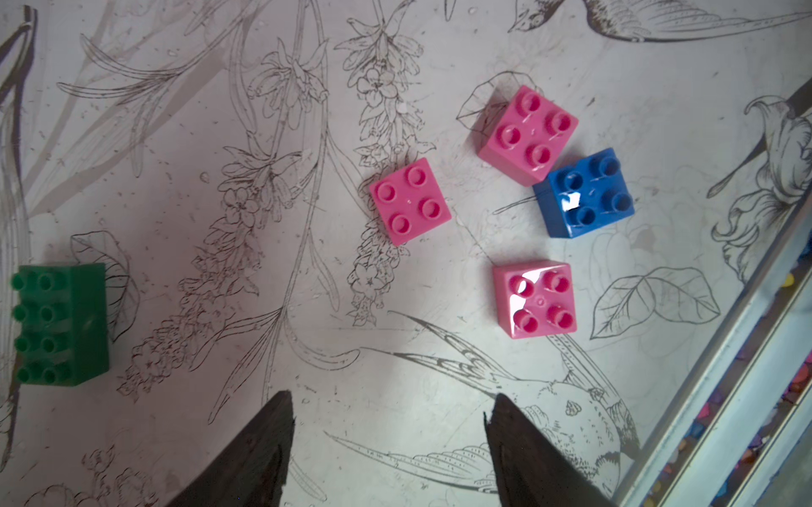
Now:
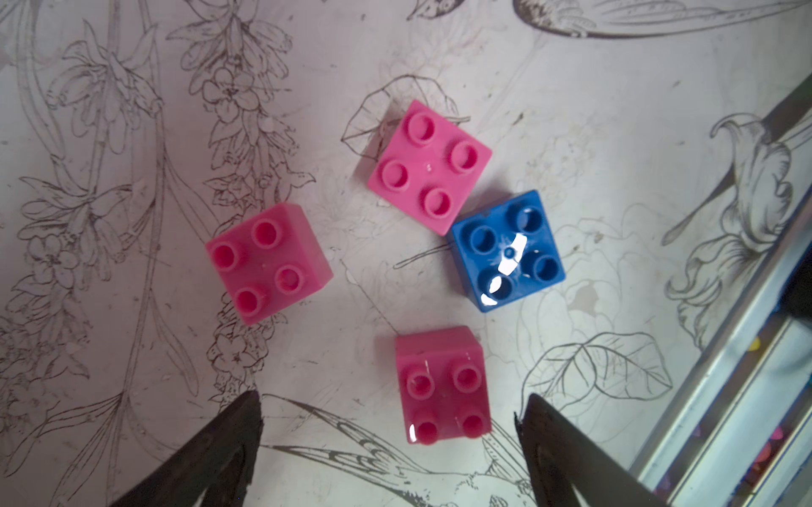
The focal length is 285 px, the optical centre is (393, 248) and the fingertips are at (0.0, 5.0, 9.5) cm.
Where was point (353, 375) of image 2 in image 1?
[458, 297]
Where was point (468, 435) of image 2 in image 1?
[562, 331]
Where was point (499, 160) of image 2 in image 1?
[579, 130]
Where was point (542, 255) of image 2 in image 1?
[618, 192]
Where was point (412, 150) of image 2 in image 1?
[521, 118]
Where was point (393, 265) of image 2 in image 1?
[493, 211]
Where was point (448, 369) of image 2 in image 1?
[545, 278]
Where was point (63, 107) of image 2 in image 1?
[258, 97]
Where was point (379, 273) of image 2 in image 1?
[481, 218]
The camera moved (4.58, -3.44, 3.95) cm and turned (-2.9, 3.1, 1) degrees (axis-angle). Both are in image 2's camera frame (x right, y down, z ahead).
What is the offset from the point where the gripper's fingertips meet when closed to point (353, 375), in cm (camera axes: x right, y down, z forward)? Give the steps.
Match in image 1: (458, 297)
Lens distortion: small
With the camera's turn undone = (458, 297) rotated by (2.9, -3.1, -1) degrees = (442, 281)
Disparity in y = 281 − 375 = -94 px
Pixels from centre = 281 − 248 = 33 px
Depth = (focal length × move down − pixels from centre × move ahead) ÷ disparity = (285 × (-3.44) − 33 × 3.95) ÷ (-94) = (-980.4 − 130.35) ÷ (-94) = -1110.75 ÷ (-94) = 11.8 cm
Right of the camera ≈ -1.6 cm
Down from the camera ≈ 4.9 cm
From the fingertips = (right, down, depth) − fingertips = (-1.6, 4.9, 11.8) − (0.0, 5.0, 9.5) = (-1.6, -0.1, 2.3) cm
If I closed now, would that point be between the fingertips? no
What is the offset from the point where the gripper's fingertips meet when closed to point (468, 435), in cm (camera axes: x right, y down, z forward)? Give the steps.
Match in image 1: (562, 331)
Lens distortion: small
With the camera's turn undone = (562, 331) rotated by (2.9, -3.1, -1) degrees = (541, 311)
Disparity in y = 311 − 435 = -124 px
Pixels from centre = 311 − 248 = 63 px
Depth = (focal length × move down − pixels from centre × move ahead) ÷ disparity = (285 × (-3.44) − 63 × 3.95) ÷ (-124) = (-980.4 − 248.85) ÷ (-124) = -1229.25 ÷ (-124) = 9.9 cm
Right of the camera ≈ 2.6 cm
Down from the camera ≈ 6.1 cm
From the fingertips = (right, down, depth) − fingertips = (2.6, 6.1, 9.9) − (0.0, 5.0, 9.5) = (2.6, 1.1, 0.4) cm
If I closed now, would that point be between the fingertips? maybe
